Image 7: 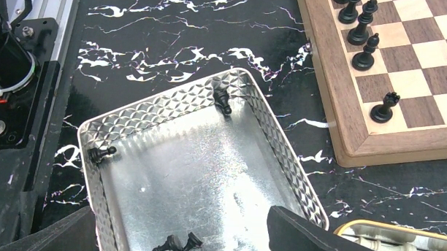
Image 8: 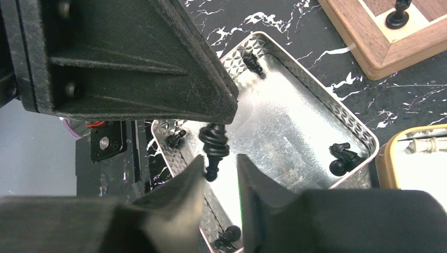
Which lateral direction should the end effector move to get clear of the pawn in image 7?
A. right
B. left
B
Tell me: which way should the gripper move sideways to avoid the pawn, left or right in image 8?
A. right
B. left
B
